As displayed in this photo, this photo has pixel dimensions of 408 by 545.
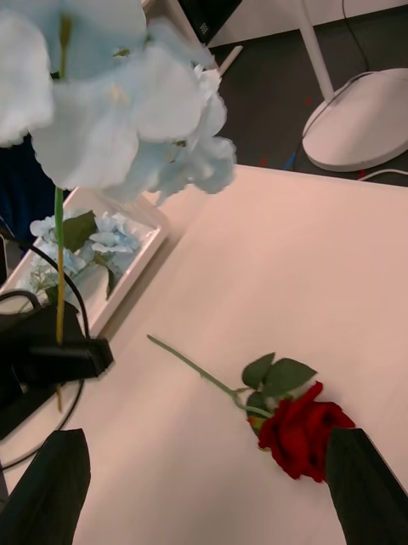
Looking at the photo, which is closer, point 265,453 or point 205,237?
point 265,453

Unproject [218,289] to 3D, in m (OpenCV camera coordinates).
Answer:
(0.029, 0.025, 0.520)

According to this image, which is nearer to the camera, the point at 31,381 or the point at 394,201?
the point at 31,381

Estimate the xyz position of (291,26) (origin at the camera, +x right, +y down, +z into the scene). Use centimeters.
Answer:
(65.9, -176.0, 235.7)

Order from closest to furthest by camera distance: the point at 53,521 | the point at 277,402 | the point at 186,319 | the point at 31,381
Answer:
the point at 53,521, the point at 31,381, the point at 277,402, the point at 186,319

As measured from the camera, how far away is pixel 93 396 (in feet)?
1.853

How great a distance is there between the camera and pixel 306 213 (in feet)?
1.616

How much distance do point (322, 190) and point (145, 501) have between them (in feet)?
1.607

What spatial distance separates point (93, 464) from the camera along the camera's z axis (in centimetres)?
49.5

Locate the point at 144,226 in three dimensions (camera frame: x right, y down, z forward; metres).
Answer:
(-0.112, -0.094, 0.675)

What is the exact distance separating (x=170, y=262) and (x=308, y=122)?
137.3 centimetres

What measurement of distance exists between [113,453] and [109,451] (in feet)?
0.035

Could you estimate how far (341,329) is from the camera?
0.383 meters

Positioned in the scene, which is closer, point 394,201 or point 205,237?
point 394,201

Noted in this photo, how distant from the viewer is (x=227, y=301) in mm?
498

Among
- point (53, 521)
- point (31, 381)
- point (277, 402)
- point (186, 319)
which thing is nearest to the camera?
point (53, 521)

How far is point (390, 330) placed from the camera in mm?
353

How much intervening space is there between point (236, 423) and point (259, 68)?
8.461ft

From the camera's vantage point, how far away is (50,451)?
0.325ft

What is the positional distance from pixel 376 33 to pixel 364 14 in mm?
240

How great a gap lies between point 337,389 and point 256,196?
1.111 ft

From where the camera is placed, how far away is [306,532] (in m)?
0.312

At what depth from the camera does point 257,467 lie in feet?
1.195
